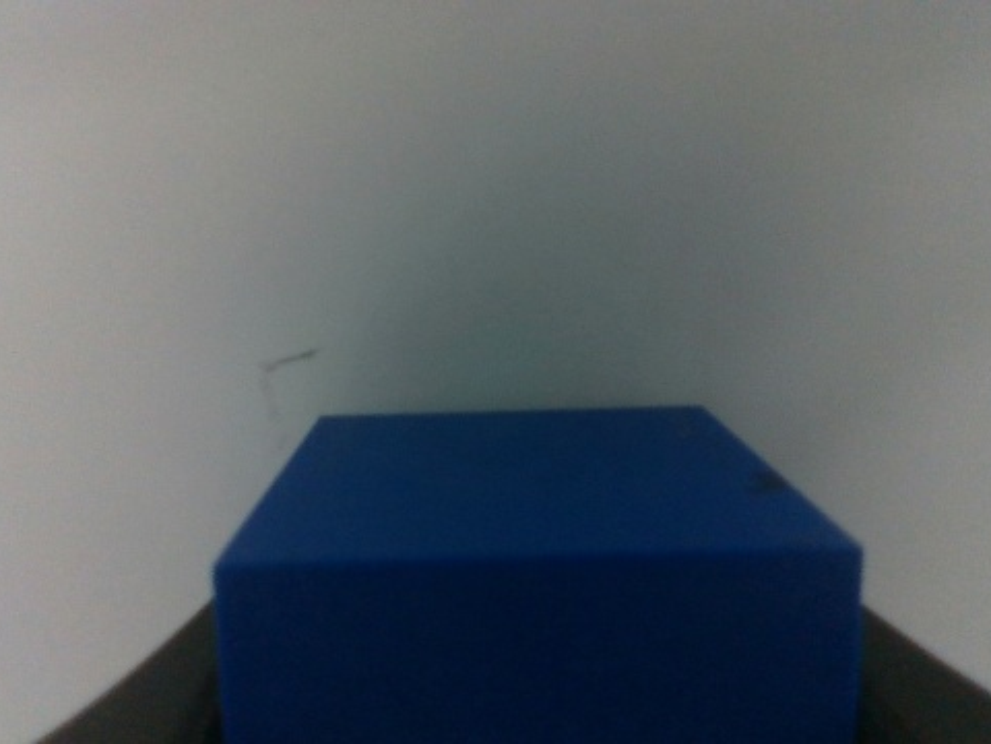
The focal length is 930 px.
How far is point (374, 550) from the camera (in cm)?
8.6
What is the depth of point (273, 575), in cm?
8.3
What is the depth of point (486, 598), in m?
0.08
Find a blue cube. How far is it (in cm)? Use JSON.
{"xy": [535, 569], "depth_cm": 8.3}
